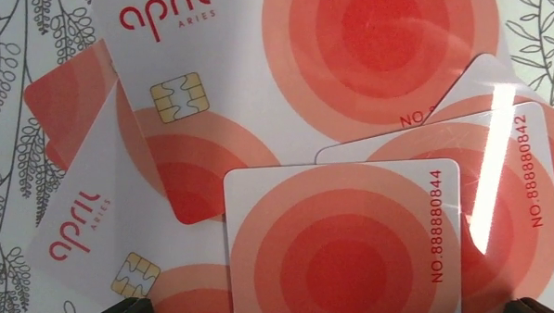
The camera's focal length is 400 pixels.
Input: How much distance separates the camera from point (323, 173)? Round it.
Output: It's roughly 9 cm from the lens.
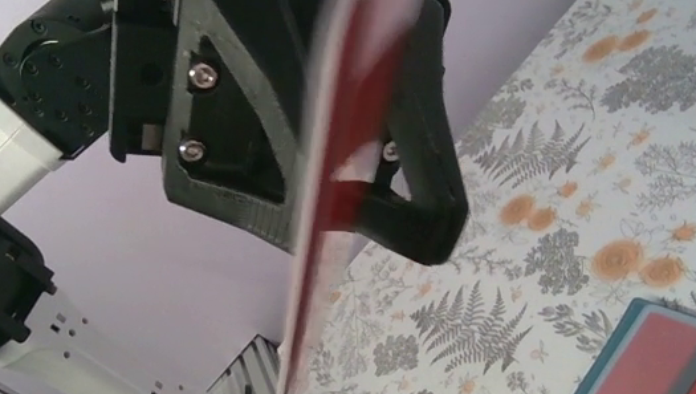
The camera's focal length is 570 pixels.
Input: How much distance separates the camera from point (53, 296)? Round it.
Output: It's roughly 42 cm from the lens.
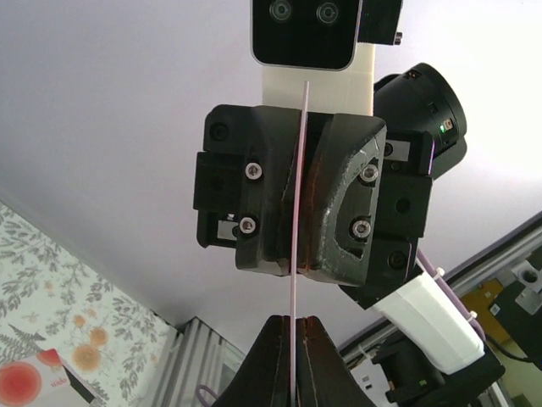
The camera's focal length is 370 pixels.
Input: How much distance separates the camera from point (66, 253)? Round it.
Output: It's roughly 63 cm from the lens.
